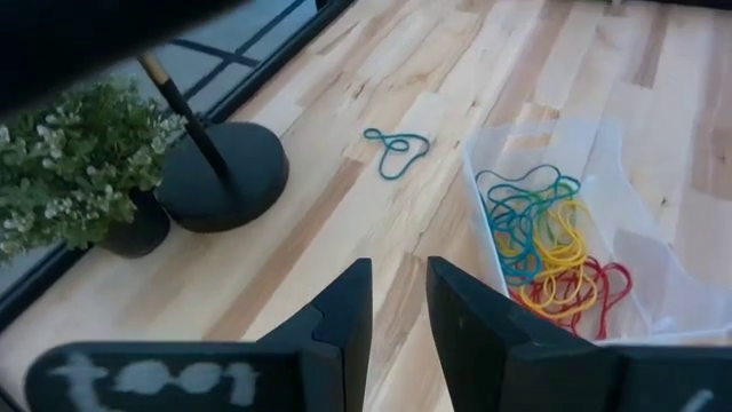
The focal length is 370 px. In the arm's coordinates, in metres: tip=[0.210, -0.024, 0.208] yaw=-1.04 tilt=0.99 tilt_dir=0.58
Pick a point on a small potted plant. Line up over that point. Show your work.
Small potted plant: at (85, 147)
Spot straight below the gripper: (401, 404)
Error right in the image ≈ -0.220 m
Error up in the image ≈ 0.142 m
Image right, in the arm's axes = (cos(yaw), sin(yaw)) = (cos(-1.04), sin(-1.04)) = (0.506, -0.862)
Image up, in the arm's axes = (-sin(yaw), cos(yaw)) = (0.862, 0.506)
Move = error right * image right + error up * image up = -0.220 * (0.506, -0.862) + 0.142 * (0.862, 0.506) = (0.011, 0.261) m
Goal = tip + move = (0.210, -0.024) + (0.011, 0.261) = (0.221, 0.237) m
Distance to move = sqrt(0.011^2 + 0.261^2) = 0.261 m
Lined up before the move (within 0.02 m)? 0.261 >= 0.02, so no
